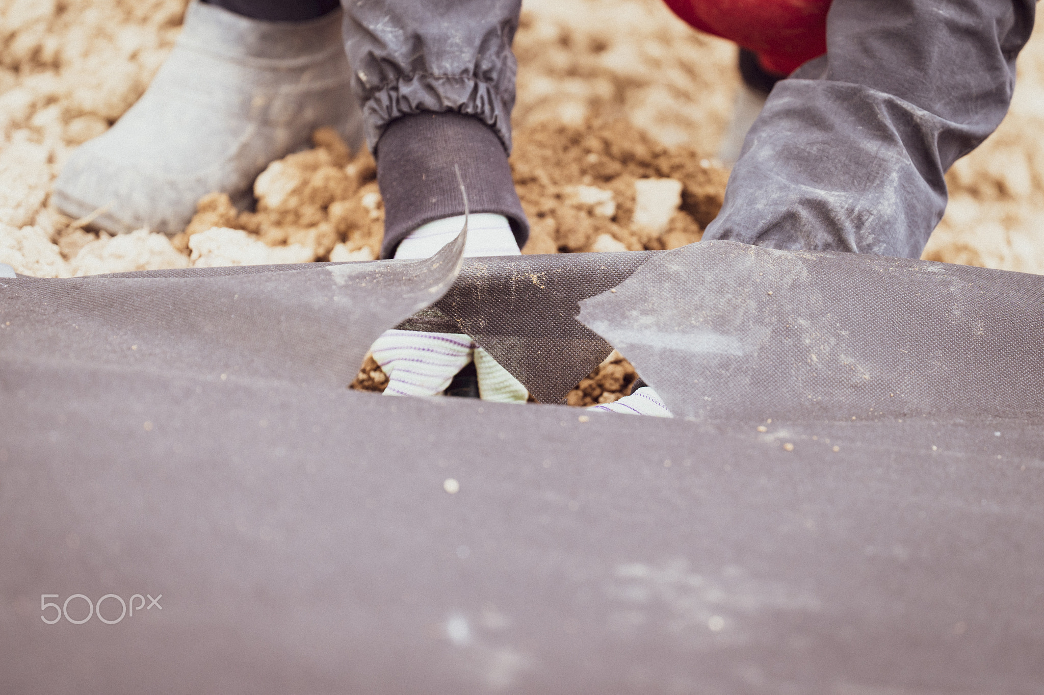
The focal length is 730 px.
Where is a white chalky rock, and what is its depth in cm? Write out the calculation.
Position in the image: (241, 250)
Opposite edges: (189, 245), (314, 256)
Apparent size = sqrt((314 - 189)**2 + (256 - 245)**2) = 125 px
Physical size ~ 9.4 cm
Distance from the camera = focal length * physical size / apparent size = 730 * 9.4 / 125 = 54.9 cm
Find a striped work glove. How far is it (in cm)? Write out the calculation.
Position in the image: (448, 349)
Opposite edges: (433, 394), (471, 215)
Apparent size = sqrt((471 - 433)**2 + (394 - 215)**2) = 183 px
Physical size ~ 12.0 cm
Distance from the camera = focal length * physical size / apparent size = 730 * 12.0 / 183 = 47.9 cm
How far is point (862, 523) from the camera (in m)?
0.32
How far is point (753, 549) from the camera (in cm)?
30.8
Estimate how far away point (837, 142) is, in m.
0.46
